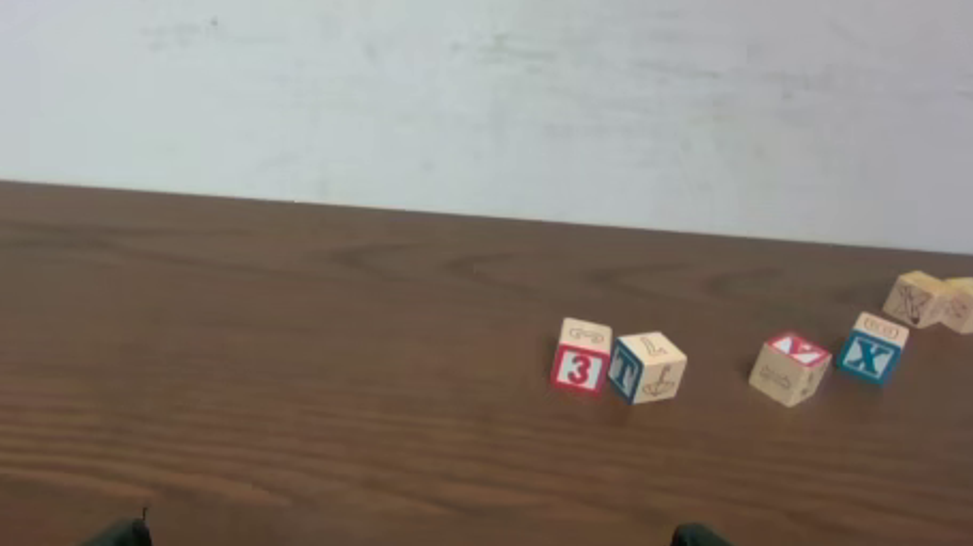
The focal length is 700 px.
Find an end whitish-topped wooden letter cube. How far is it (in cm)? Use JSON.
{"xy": [587, 340], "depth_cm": 39.7}
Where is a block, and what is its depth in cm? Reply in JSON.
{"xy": [649, 361], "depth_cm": 38.7}
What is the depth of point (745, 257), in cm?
58.5
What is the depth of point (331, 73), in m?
0.546
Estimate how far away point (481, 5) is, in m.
0.518
